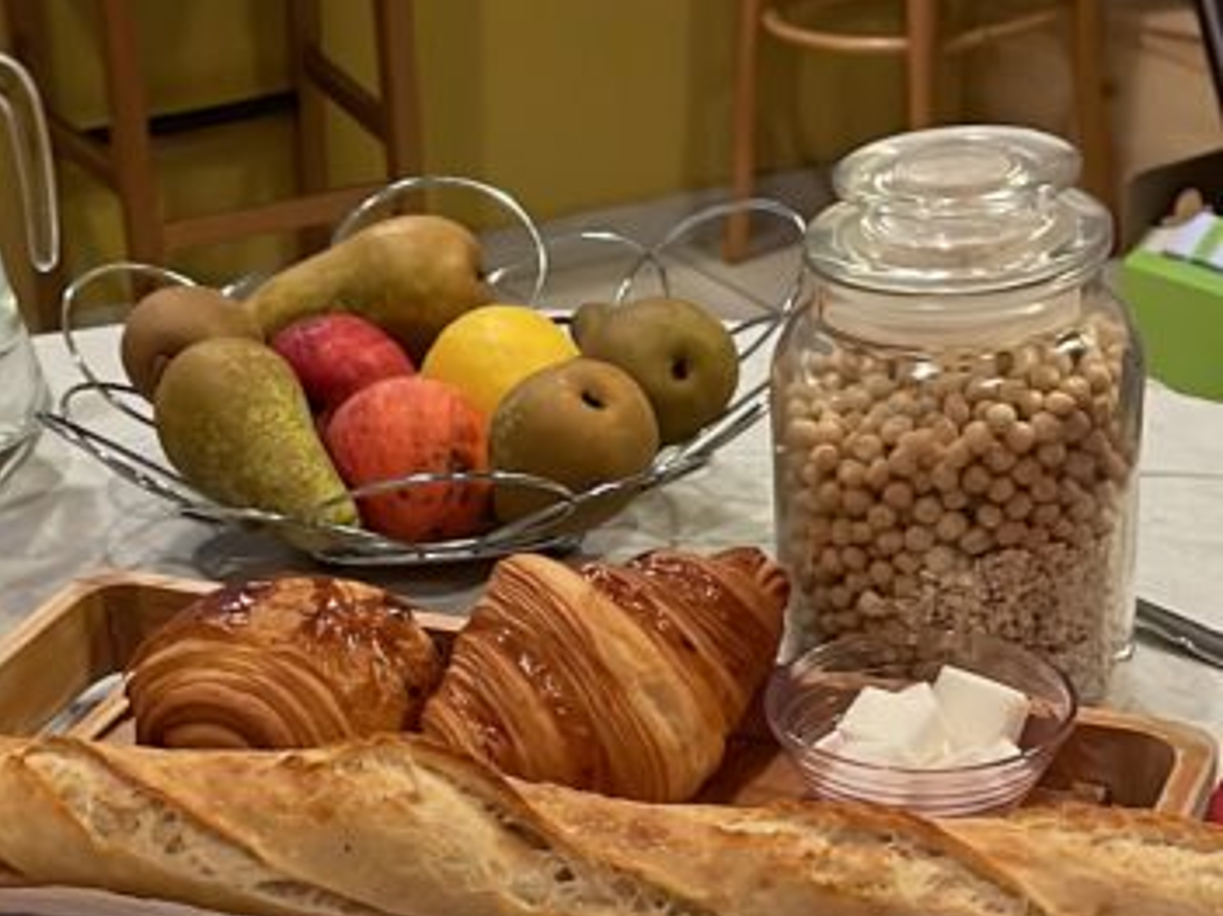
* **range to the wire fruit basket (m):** 1.60
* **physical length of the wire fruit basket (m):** 0.29
